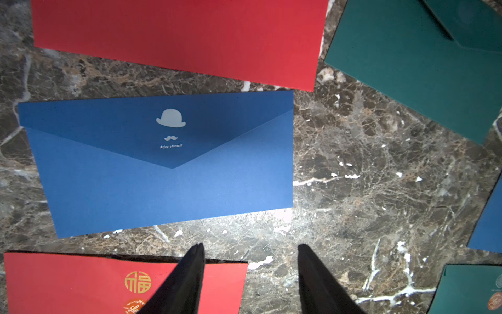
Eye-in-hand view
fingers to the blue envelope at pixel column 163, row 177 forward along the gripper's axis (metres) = 0.071
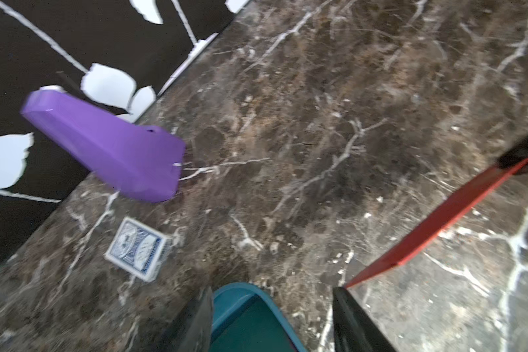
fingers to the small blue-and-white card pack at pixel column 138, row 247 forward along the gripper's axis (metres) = 0.198
